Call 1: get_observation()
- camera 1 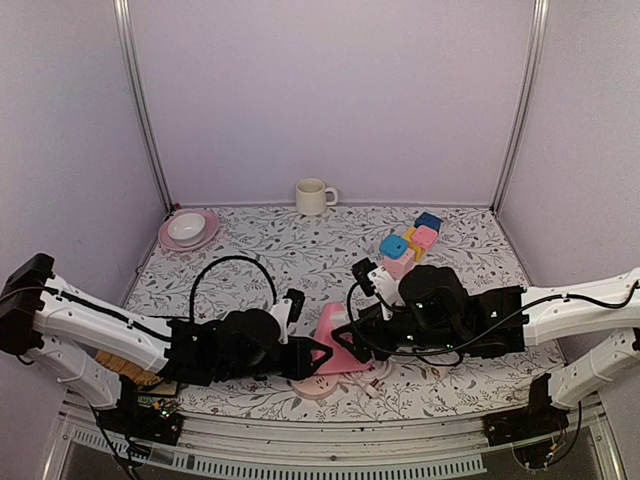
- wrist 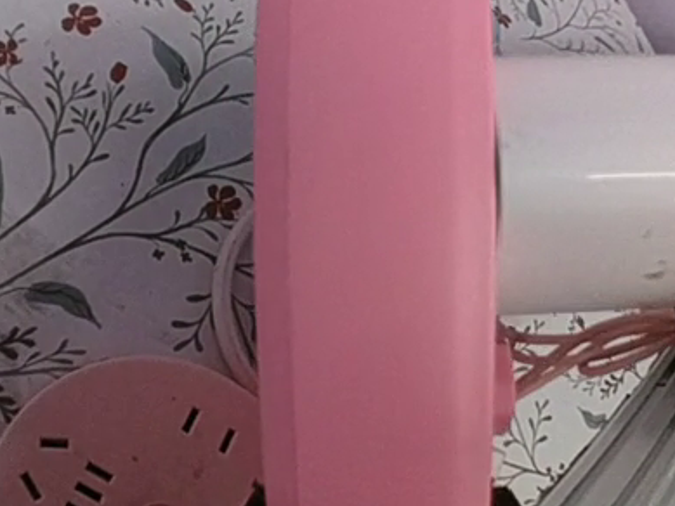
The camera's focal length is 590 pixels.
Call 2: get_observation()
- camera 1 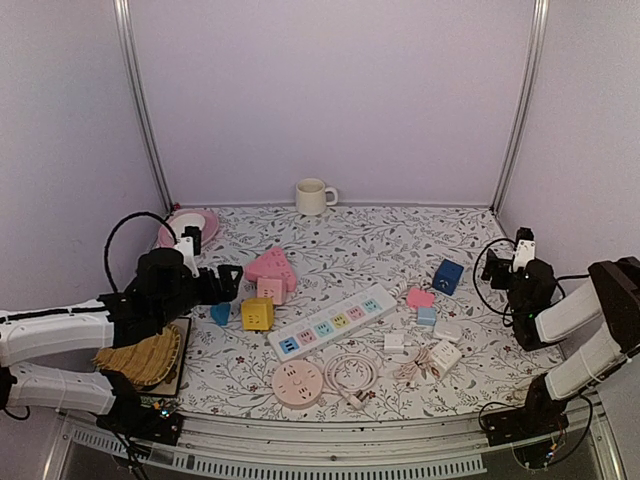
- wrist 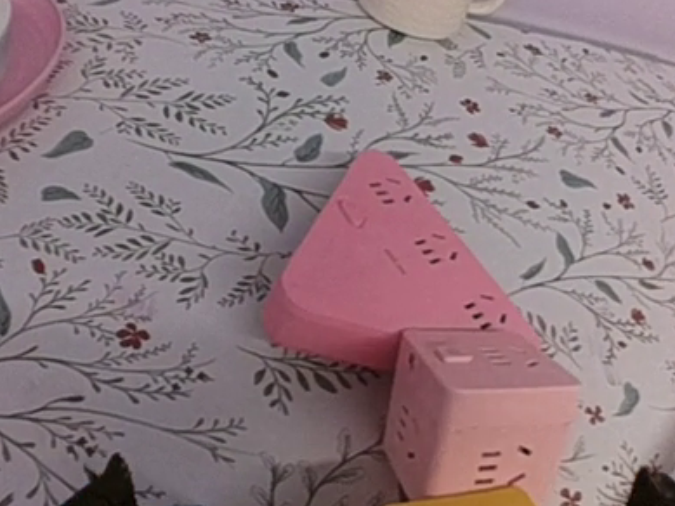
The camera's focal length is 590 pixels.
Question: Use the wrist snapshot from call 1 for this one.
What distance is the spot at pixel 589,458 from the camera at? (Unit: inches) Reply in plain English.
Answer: Roughly 11.2 inches.

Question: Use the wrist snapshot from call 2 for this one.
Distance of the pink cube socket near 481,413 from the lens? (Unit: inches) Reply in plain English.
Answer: About 7.9 inches from the camera.

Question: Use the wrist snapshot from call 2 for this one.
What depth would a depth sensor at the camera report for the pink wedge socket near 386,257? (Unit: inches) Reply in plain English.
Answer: Close to 11.0 inches.

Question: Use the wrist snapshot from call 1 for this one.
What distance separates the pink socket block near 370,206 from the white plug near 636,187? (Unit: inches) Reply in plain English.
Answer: I'd say 1.3 inches.

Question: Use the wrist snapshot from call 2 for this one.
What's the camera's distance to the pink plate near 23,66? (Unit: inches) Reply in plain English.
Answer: Estimated at 12.7 inches.

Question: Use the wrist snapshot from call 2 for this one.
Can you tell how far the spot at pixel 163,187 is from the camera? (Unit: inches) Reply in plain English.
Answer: Around 12.7 inches.

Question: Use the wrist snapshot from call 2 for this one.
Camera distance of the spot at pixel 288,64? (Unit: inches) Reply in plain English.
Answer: 16.4 inches from the camera.

